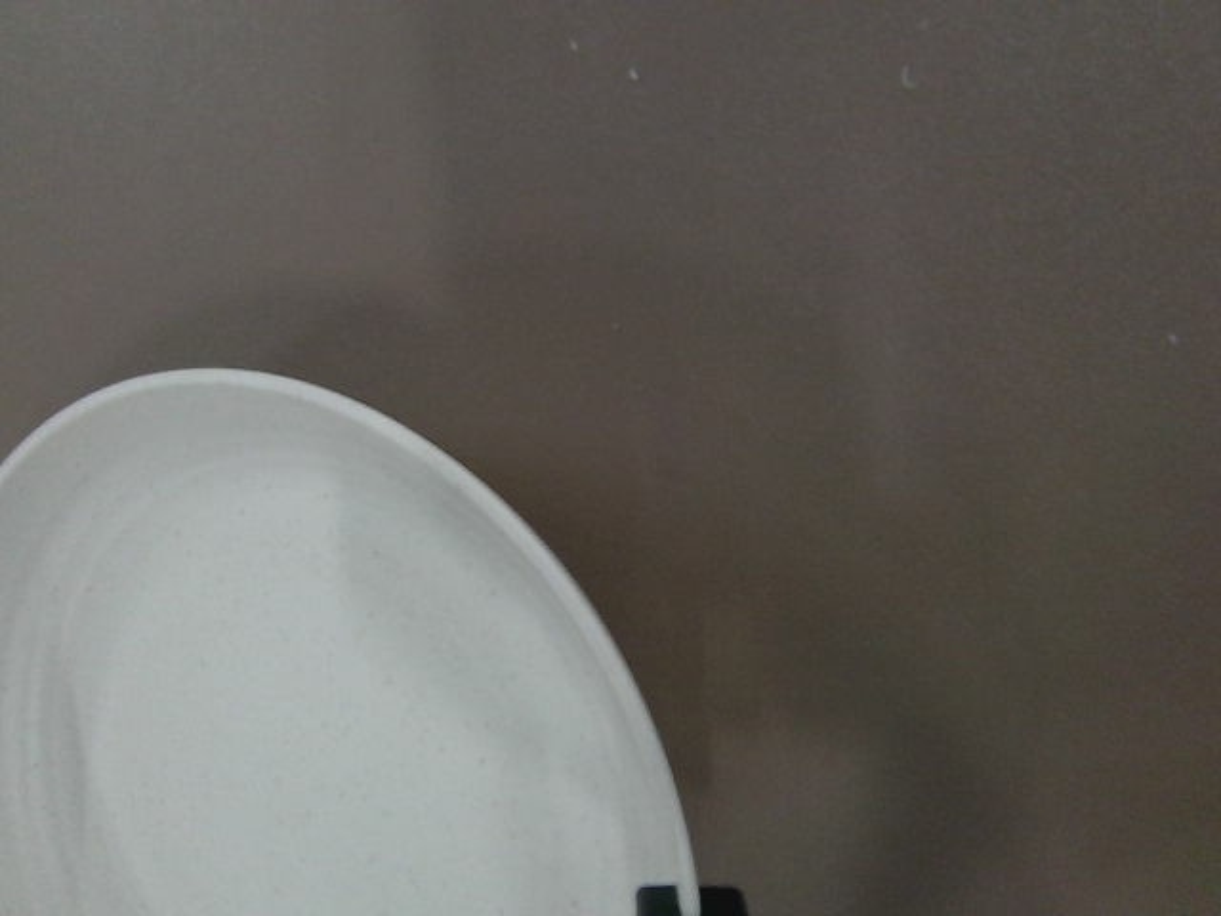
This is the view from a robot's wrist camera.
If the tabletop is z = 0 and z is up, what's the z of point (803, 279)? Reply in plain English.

It's 0.0 centimetres up.

